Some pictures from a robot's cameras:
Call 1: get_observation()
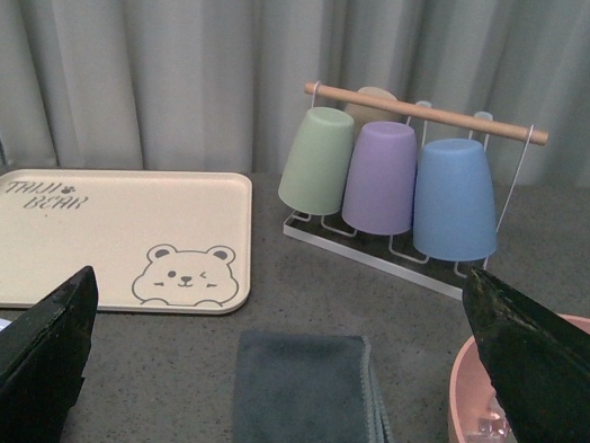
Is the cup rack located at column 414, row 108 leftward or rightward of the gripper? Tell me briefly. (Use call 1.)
Right!
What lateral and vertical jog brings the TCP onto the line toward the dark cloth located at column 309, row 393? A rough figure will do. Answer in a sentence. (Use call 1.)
0.05 m right and 0.27 m down should do it.
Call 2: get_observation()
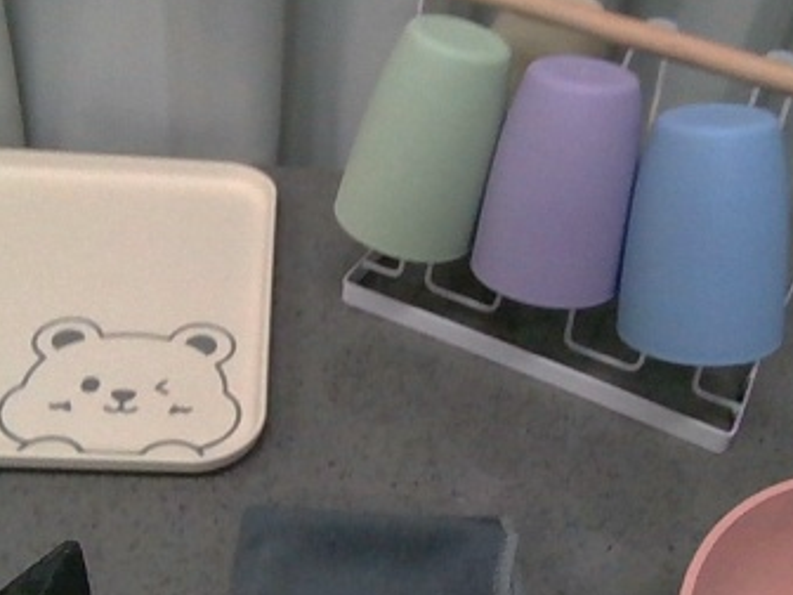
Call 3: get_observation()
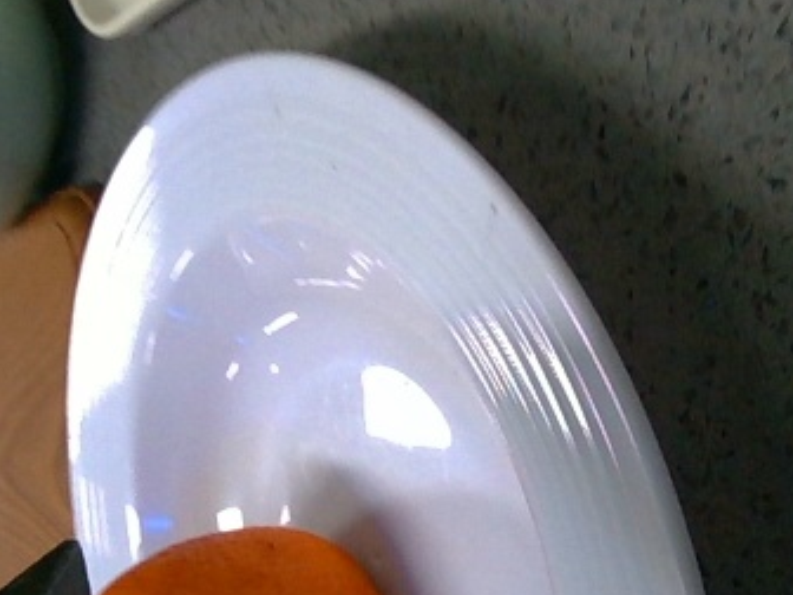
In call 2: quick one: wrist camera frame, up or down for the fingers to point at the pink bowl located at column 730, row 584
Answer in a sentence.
Shift down.
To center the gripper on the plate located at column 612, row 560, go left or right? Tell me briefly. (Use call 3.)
Looks like right.
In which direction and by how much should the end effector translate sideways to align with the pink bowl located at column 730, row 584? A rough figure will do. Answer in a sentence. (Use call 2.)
I'd say 0.12 m right.
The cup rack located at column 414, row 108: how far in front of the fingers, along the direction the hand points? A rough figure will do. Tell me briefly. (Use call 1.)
Roughly 0.38 m ahead of the tips.
